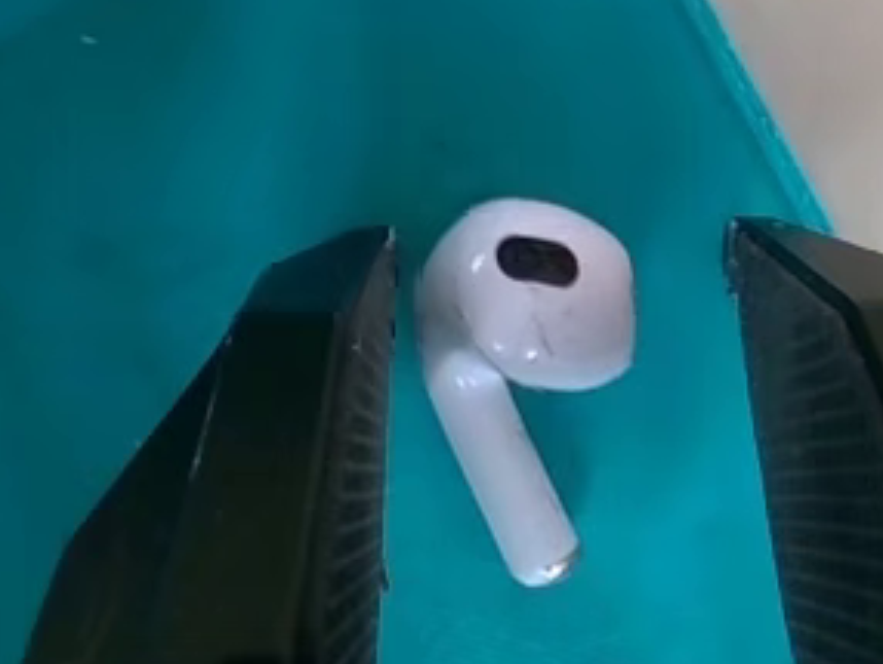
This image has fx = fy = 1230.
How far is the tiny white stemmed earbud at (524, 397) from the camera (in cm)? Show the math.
True size ≈ 3.2 cm
Edges: (524, 199), (524, 585)
Size in pixels = 585 - 199 = 386 px
Distance = focal length · true size / size in pixels = 1230 · 3.2 / 386 = 10.2 cm
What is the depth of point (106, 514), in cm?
6.4
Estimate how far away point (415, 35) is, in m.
0.105
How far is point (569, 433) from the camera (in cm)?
10.6
